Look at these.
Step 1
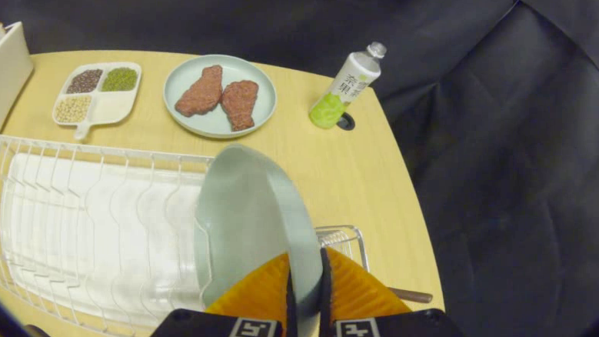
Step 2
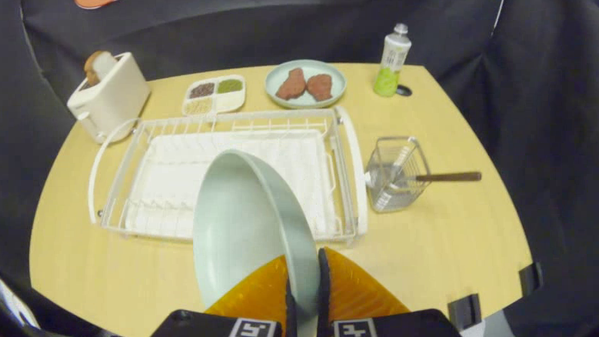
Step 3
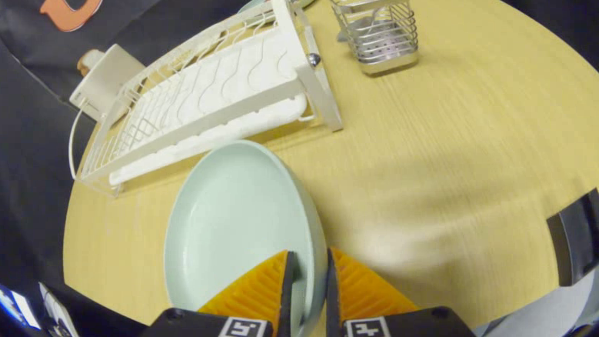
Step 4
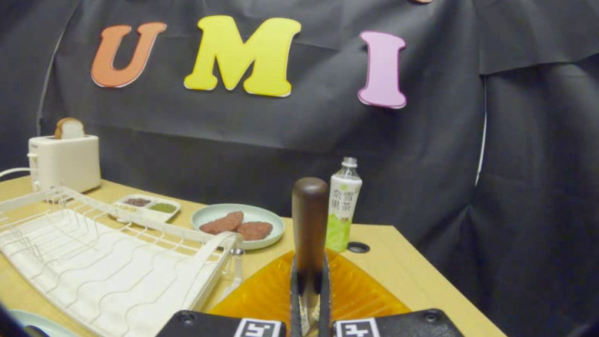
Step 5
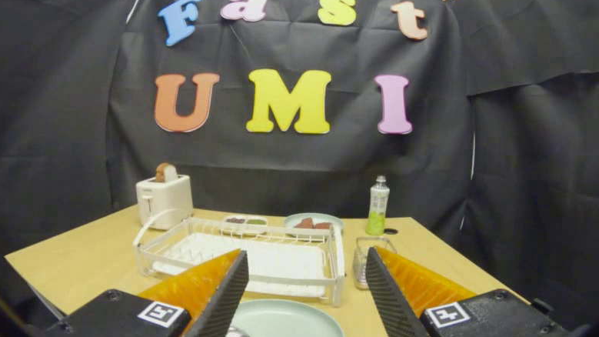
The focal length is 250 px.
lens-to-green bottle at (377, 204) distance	29.8 inches
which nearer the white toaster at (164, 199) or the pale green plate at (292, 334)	The pale green plate
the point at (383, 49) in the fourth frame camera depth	27.7 inches
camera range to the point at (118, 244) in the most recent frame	19.7 inches
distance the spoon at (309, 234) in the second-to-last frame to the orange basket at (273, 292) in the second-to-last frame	1.3 inches
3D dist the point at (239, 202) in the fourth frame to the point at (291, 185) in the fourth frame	6.9 inches
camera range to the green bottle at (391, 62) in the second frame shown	19.9 inches
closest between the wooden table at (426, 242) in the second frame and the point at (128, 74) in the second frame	The wooden table at (426, 242) in the second frame
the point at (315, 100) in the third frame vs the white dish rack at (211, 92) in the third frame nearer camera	The point at (315, 100) in the third frame
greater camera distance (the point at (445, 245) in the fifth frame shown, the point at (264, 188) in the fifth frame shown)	The point at (264, 188) in the fifth frame shown
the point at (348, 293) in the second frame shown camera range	3.7 inches
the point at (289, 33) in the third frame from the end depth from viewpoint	6.1 inches
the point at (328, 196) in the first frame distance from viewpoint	17.0 inches
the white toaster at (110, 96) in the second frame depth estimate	16.0 inches
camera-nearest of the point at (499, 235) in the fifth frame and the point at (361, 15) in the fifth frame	The point at (499, 235) in the fifth frame
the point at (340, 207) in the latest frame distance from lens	41.3 inches
